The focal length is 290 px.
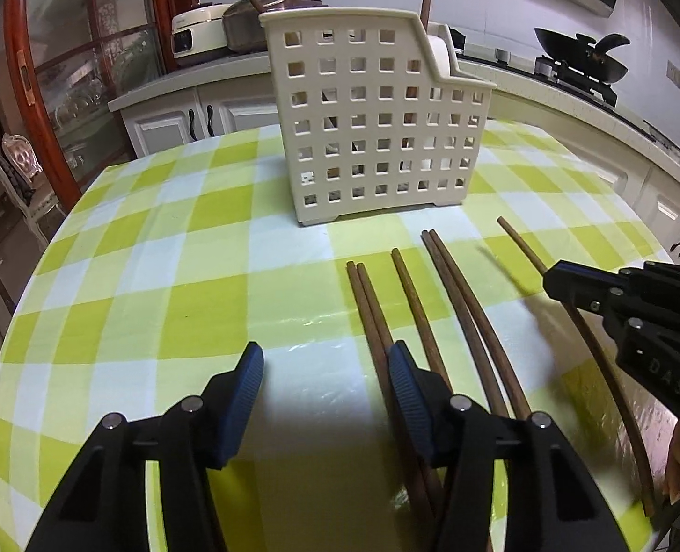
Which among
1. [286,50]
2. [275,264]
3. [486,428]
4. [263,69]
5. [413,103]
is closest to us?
[486,428]

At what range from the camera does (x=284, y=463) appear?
107 millimetres

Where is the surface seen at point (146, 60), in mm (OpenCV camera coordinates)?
(-846, -967, 790)

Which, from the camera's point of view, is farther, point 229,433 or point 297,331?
point 297,331

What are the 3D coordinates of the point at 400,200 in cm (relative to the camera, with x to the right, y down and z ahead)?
(4.6, -5.6, 20.9)

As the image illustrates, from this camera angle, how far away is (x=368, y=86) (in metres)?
0.138

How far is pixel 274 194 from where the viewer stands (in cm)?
24.2

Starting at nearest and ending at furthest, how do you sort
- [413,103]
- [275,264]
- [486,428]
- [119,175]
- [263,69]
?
[486,428]
[413,103]
[275,264]
[119,175]
[263,69]

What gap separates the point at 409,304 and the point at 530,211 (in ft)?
0.565

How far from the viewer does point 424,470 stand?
0.335 ft

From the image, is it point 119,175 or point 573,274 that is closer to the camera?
point 573,274

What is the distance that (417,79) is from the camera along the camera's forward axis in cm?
13.8

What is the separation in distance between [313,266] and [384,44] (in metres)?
0.143

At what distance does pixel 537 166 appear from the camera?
292 mm

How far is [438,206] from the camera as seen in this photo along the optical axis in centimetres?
22.4

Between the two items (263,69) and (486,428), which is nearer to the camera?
(486,428)

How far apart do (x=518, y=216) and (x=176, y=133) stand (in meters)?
0.854

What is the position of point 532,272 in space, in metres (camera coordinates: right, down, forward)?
(0.139, -0.003, 0.176)

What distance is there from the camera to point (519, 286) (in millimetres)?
169

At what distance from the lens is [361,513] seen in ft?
0.300

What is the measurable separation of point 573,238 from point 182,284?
32.8 cm

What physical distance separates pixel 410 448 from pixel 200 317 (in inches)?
5.39
